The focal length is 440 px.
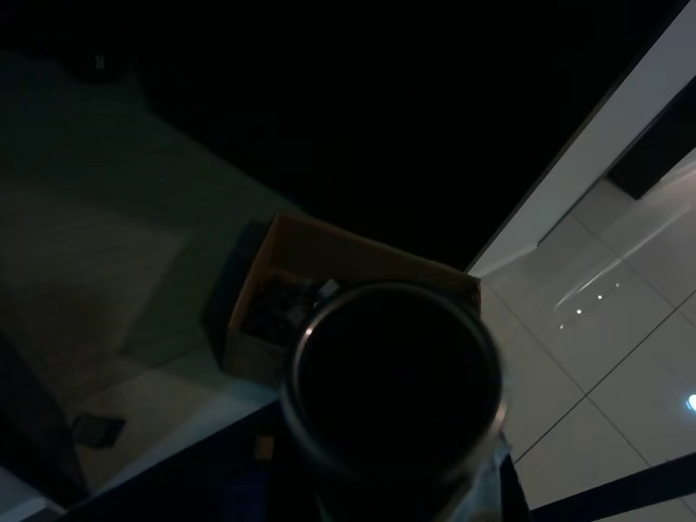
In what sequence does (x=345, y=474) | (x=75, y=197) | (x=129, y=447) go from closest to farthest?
(x=345, y=474) < (x=129, y=447) < (x=75, y=197)

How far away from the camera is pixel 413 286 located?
7.8 cm

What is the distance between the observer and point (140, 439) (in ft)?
2.312

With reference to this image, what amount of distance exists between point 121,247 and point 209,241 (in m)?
0.181

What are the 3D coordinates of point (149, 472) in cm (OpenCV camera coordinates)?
(-31.3, 33.3, 67.4)

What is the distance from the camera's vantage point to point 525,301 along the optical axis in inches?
43.48

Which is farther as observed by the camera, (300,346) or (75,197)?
(75,197)

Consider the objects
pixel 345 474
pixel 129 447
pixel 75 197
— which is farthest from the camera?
pixel 75 197

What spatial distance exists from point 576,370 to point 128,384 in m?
0.964

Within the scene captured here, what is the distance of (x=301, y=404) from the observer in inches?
2.61

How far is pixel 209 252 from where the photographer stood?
3.153 feet

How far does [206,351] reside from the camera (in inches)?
32.97

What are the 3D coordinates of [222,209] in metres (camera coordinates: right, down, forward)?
(-0.302, -0.122, 1.038)

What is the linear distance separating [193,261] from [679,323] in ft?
4.271

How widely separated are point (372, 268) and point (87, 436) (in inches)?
22.07

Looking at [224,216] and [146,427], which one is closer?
[146,427]

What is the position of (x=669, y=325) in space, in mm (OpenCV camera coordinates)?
(883, 180, 1182)

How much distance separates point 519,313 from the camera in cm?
107.5

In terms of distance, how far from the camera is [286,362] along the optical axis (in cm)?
7.0

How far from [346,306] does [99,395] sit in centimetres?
81.6

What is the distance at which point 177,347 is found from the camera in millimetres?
829

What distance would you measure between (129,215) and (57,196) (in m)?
0.160

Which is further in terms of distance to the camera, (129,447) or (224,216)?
(224,216)
